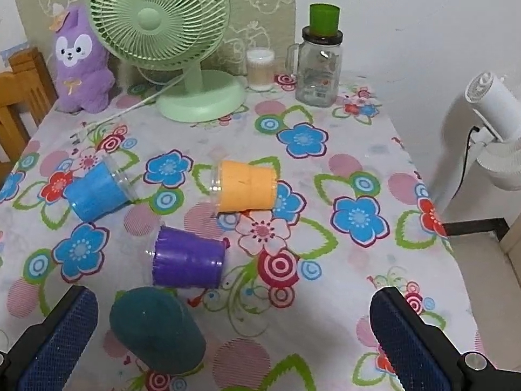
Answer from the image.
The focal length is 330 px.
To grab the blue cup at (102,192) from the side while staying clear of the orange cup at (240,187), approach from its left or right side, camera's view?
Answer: Left.
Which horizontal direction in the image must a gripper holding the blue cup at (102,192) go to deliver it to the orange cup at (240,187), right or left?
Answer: Right.
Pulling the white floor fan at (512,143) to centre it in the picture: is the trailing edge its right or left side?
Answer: Right.
